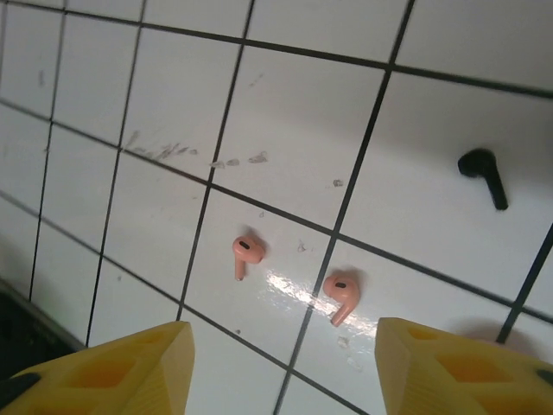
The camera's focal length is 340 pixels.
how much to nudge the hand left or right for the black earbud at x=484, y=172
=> right by 98 mm
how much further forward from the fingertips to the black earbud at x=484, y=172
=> 88 mm
